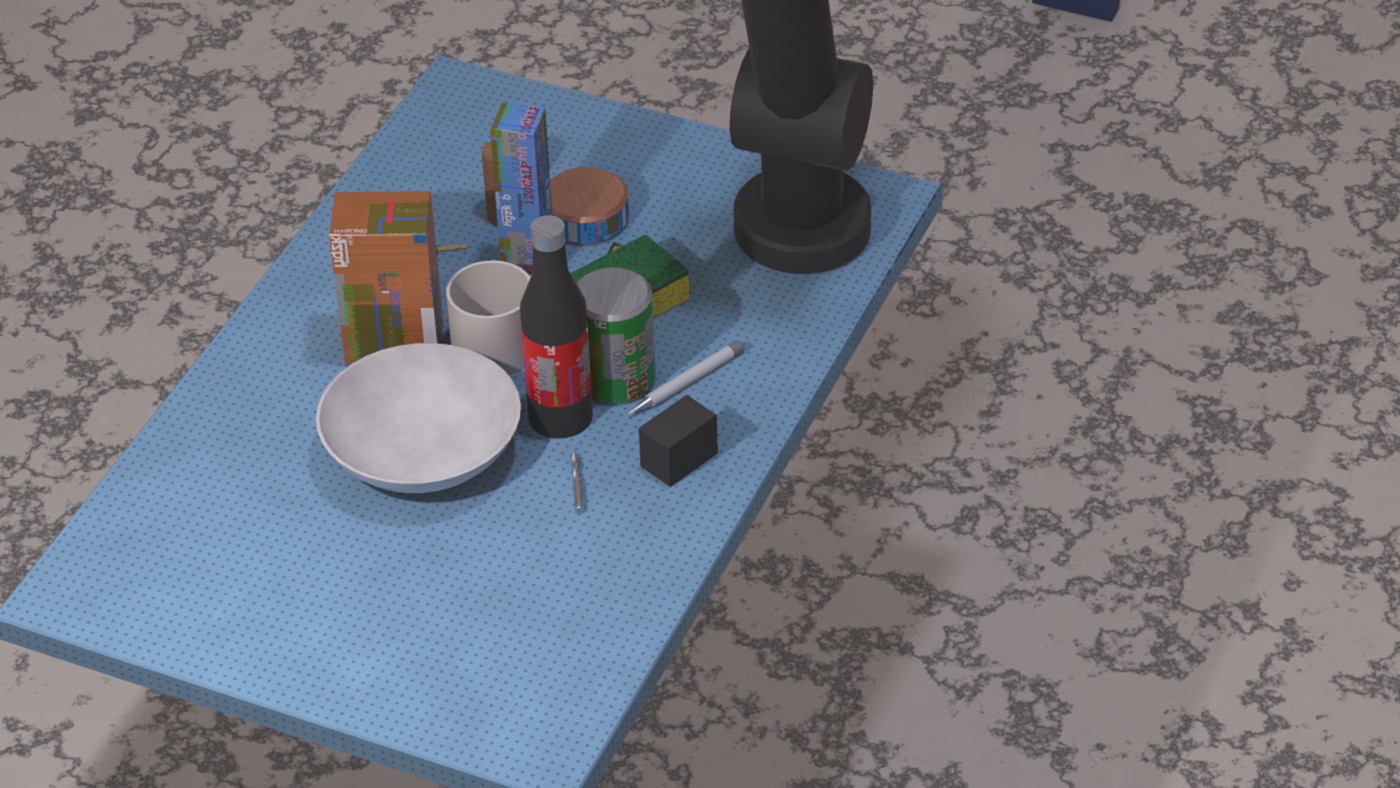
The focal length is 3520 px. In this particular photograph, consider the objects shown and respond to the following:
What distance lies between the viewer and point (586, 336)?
3186 millimetres

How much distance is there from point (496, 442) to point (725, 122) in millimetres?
1458

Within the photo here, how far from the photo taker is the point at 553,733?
2980 mm

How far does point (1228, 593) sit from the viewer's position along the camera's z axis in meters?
3.960

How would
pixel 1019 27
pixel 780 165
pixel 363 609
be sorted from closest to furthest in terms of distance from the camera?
1. pixel 363 609
2. pixel 780 165
3. pixel 1019 27

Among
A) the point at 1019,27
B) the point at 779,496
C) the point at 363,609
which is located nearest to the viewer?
the point at 363,609

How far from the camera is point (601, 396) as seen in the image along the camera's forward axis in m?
3.268

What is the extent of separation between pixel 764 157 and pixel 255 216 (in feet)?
4.196

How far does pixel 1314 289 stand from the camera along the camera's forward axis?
14.213ft

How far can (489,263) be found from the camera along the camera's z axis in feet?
10.866

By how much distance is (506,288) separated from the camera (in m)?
3.331

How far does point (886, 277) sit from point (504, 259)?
0.369 m

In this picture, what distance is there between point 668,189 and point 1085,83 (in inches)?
50.29

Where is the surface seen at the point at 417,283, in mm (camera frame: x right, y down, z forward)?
(-261, -102, 3249)

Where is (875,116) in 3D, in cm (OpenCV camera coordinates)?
(22.9, -36.3, 460.0)

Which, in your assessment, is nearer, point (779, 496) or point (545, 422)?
point (545, 422)

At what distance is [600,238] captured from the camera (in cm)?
343.6

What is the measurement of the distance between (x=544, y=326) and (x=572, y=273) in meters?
0.213

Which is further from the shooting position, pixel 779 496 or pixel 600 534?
pixel 779 496

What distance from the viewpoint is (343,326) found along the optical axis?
10.783ft

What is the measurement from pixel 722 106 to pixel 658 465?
1.503 m

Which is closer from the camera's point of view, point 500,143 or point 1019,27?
point 500,143

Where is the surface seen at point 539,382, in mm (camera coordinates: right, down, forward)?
(-146, -10, 3200)
